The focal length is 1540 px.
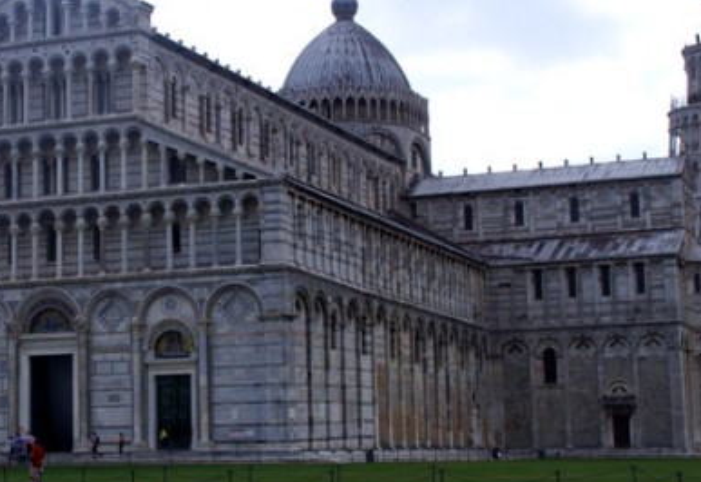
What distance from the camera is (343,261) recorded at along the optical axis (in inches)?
2844

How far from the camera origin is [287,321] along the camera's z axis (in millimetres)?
64301

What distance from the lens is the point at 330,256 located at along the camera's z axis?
7050 centimetres

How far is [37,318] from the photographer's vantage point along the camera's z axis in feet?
227

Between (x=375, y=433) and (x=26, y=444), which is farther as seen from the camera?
(x=375, y=433)

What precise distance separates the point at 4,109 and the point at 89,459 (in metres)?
16.7

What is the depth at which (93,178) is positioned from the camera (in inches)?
2697

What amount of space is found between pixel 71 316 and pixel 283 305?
417 inches

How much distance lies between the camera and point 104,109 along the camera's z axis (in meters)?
68.4

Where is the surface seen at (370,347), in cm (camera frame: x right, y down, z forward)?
(94, 513, 7498)

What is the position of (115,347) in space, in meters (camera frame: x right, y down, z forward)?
(-10.39, 4.69, 67.49)

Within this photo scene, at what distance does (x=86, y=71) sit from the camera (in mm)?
68468

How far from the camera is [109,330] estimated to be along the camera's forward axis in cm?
6777

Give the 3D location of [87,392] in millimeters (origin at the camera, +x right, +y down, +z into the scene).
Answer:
(-11621, 6710, 67600)

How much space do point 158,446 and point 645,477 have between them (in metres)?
22.8

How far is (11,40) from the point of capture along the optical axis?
6971 centimetres

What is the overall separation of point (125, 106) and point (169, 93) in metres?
3.15

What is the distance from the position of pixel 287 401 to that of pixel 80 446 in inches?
395

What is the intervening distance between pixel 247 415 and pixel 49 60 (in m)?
18.6
